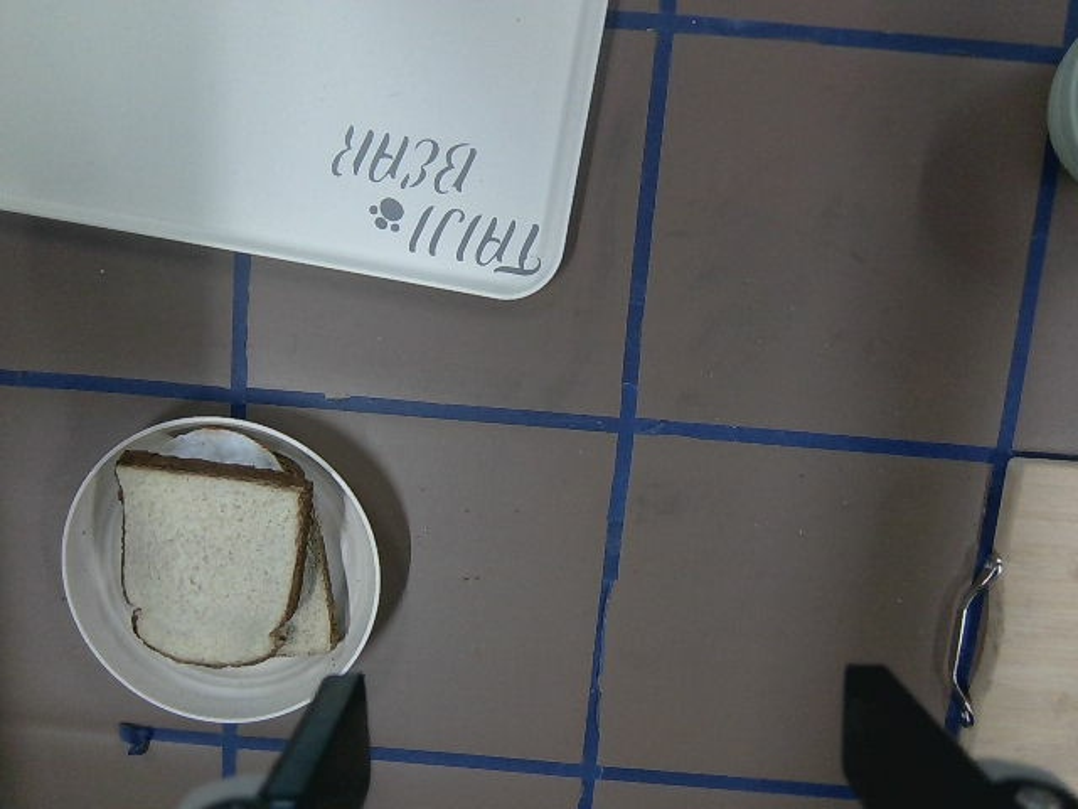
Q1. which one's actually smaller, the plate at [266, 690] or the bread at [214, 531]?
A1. The bread.

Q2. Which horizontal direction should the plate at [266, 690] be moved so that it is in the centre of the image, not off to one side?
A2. Right.

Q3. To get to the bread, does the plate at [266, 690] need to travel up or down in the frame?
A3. Up.

